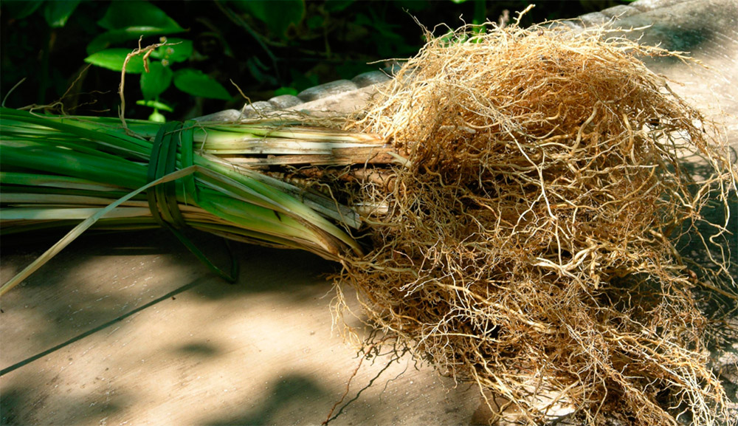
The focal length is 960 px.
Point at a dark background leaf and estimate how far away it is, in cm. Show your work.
Position in the image: (199, 84)
Endpoints: (174, 74), (229, 96)
Span in the image = sqrt((229 - 174)^2 + (96 - 74)^2) = 59 px
Real span: about 4.8 cm
Distance from the camera = focal length * real span / span in the image = 960 * 4.8 / 59 = 78.1 cm
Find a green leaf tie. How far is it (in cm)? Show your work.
Position in the image: (168, 189)
Endpoints: (159, 128), (229, 282)
Span in the image = sqrt((229 - 159)^2 + (282 - 128)^2) = 169 px
Real span: about 9.8 cm
Distance from the camera = focal length * real span / span in the image = 960 * 9.8 / 169 = 55.7 cm
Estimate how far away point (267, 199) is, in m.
0.545
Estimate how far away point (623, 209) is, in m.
0.526
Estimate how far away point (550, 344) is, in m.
0.513
